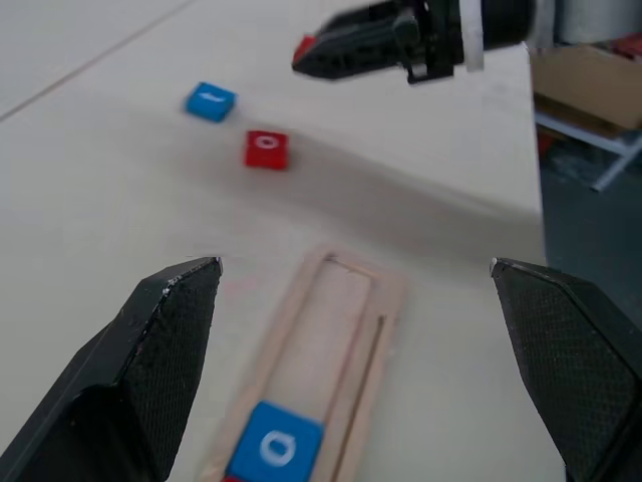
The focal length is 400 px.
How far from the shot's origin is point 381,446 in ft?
0.582

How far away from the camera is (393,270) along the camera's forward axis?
0.242m

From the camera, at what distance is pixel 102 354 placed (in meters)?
0.061

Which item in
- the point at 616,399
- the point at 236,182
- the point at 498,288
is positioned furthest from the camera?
the point at 236,182

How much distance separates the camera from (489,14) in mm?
201

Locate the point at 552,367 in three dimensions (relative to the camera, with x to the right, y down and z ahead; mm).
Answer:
(45, 24, 76)

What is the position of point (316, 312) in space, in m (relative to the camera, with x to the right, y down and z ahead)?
(-0.003, 0.037, 0.211)

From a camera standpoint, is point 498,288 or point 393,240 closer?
point 498,288

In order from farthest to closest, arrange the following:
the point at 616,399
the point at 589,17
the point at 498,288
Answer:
1. the point at 589,17
2. the point at 498,288
3. the point at 616,399

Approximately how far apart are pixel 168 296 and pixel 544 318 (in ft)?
0.240

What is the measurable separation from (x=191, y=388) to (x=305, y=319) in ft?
0.422

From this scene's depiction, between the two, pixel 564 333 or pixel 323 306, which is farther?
pixel 323 306

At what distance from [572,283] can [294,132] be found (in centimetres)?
26.0

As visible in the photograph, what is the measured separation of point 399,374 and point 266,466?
0.258 ft

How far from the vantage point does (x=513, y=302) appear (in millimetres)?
93

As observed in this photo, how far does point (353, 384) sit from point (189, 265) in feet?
0.414

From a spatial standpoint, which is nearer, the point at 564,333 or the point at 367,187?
the point at 564,333

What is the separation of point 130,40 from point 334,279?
10.87 inches

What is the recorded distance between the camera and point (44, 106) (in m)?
0.266

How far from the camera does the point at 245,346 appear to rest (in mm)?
196

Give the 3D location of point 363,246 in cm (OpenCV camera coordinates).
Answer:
(2.7, 0.3, 25.0)

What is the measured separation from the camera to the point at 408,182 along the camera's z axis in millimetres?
297

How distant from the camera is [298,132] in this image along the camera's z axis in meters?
0.309
